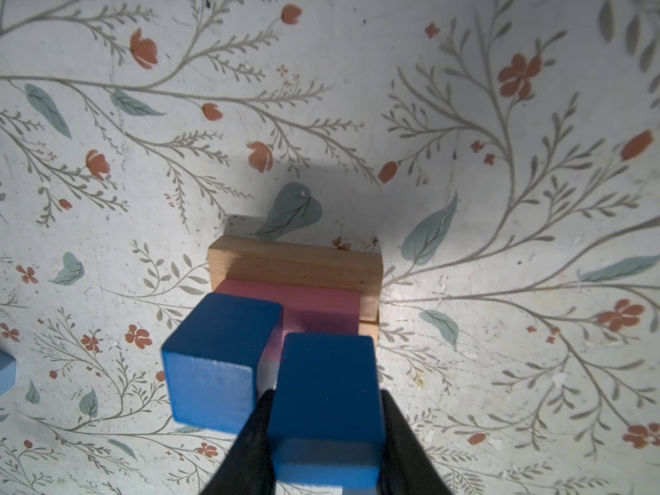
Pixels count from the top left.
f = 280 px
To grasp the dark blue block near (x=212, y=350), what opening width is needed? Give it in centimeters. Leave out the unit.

3.0

